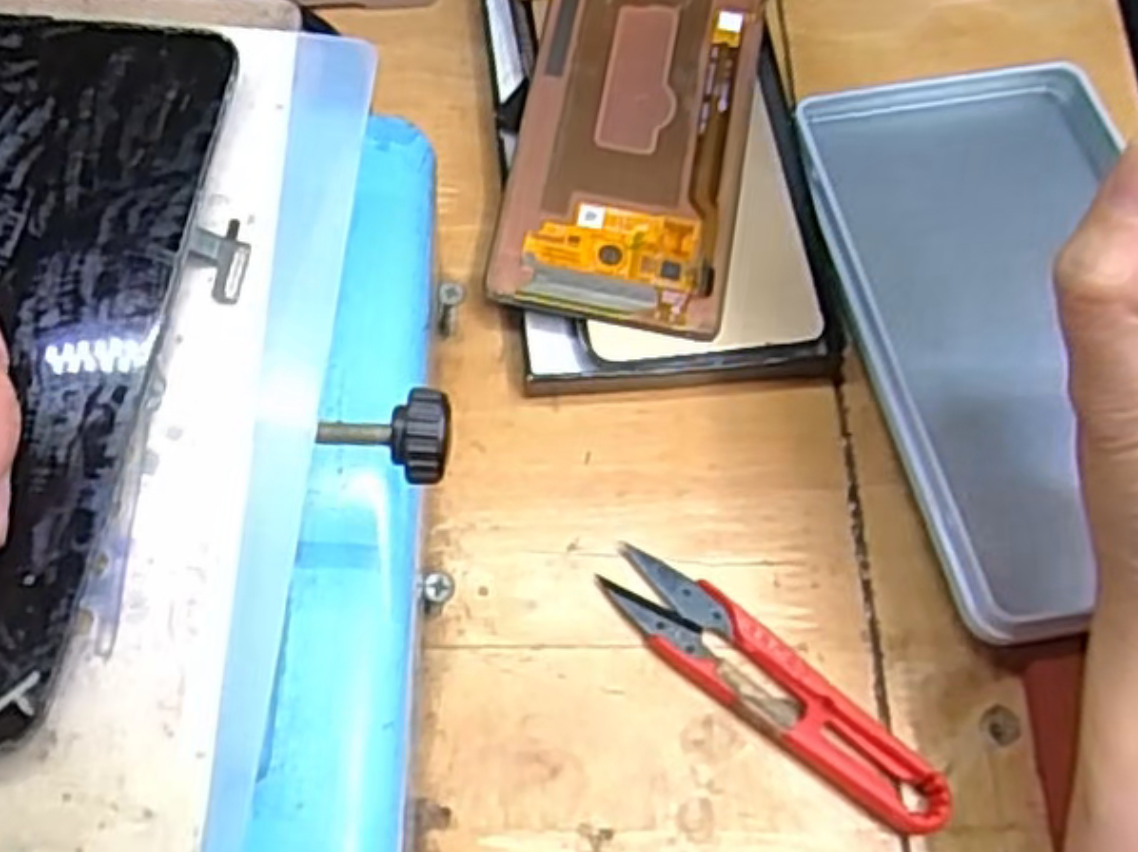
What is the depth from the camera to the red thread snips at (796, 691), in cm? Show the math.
Edge pixels: (620, 553), (951, 813)
True size across the view ≈ 11.2 cm
Apparent size = sqrt((951 - 620)^2 + (813 - 553)^2) = 421 px
Focal length ≈ 1180 px
Depth = focal length * true size / apparent size = 1180 * 11.2 / 421 = 31.4 cm
